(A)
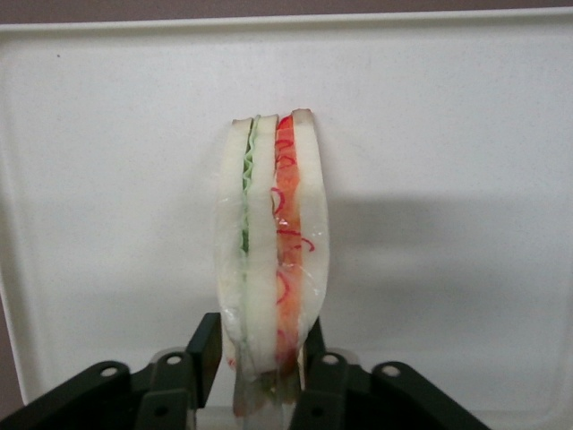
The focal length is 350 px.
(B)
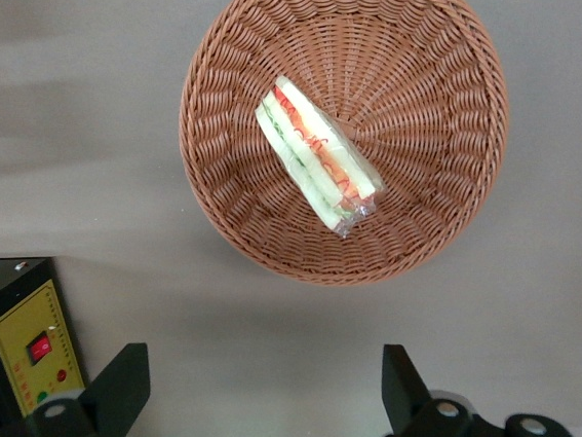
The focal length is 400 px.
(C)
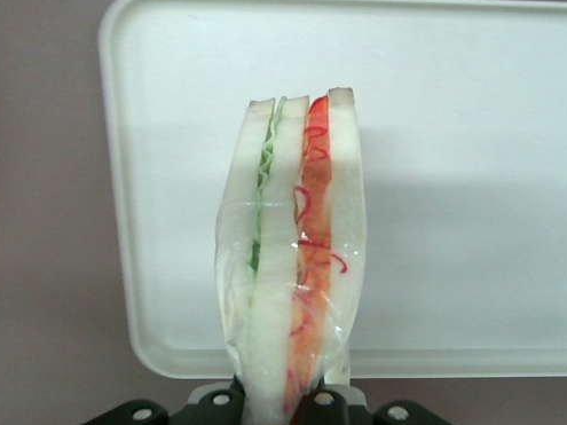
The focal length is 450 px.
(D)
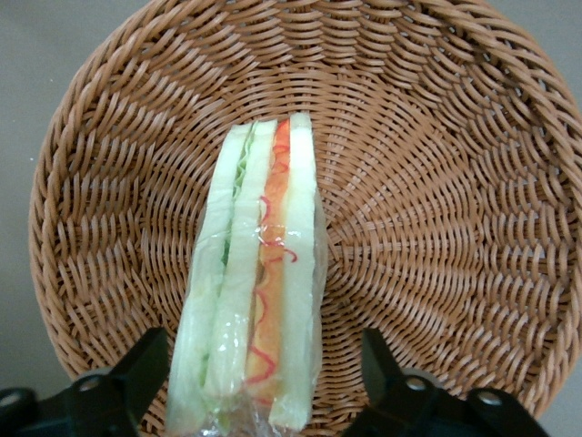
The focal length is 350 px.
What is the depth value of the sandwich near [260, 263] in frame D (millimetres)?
135 mm

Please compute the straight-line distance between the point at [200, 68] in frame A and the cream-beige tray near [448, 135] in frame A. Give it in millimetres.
147 mm

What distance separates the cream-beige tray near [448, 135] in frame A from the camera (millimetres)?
200 mm

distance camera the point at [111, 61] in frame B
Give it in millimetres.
401 mm

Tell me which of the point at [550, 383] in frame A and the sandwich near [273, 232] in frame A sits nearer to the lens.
the sandwich near [273, 232] in frame A

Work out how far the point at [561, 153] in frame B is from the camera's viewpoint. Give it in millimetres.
401 mm

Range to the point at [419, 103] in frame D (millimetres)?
205 mm

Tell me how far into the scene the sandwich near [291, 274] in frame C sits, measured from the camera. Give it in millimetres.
138 mm

